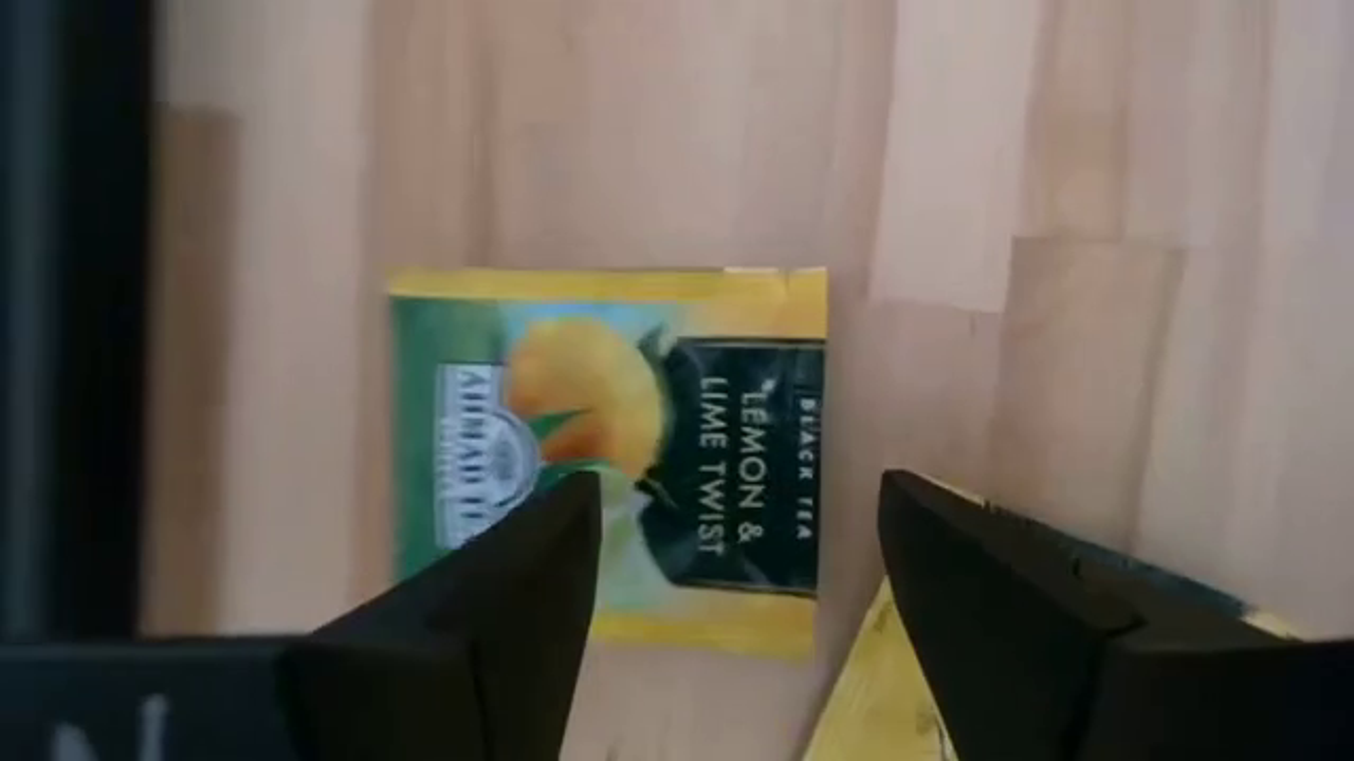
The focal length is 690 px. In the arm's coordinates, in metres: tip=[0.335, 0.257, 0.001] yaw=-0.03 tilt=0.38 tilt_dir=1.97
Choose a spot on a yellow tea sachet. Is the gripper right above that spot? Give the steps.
Yellow tea sachet: at (637, 377)
Where the gripper would land: (748, 500)
Gap right in the picture ≈ -0.018 m
Gap up in the picture ≈ 0.020 m
Picture right, in the arm's axes = (cos(yaw), sin(yaw)) = (cos(-0.03), sin(-0.03)) = (1.000, -0.030)
Picture up, in the arm's axes = (-sin(yaw), cos(yaw)) = (0.030, 1.000)
Move = gap right × picture right + gap up × picture up = -0.018 × (1.000, -0.030) + 0.020 × (0.030, 1.000) = (-0.017, 0.021) m
New position = tip + move = (0.335, 0.257) + (-0.017, 0.021) = (0.318, 0.278) m
Length of the move = √((-0.017)² + 0.021²) = 0.027 m
Lined up (within 0.02 m)? 0.027 ≥ 0.02, so no
